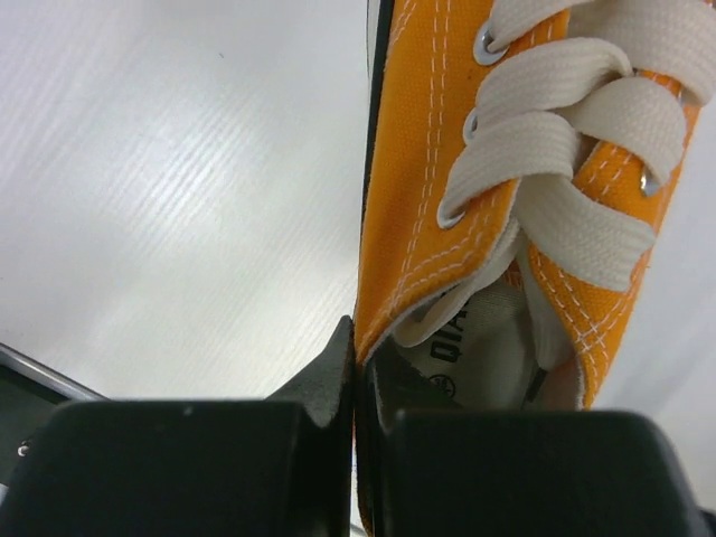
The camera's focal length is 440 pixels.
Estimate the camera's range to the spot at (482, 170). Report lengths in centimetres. 9.4
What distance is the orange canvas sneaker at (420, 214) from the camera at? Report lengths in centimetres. 10.5
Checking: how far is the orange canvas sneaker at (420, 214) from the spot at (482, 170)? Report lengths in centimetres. 1.8
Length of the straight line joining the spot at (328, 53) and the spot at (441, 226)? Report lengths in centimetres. 22.0
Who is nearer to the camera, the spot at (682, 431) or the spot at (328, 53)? spot at (328, 53)
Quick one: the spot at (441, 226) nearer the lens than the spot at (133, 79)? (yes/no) Yes.
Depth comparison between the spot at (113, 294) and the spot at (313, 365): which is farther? spot at (113, 294)
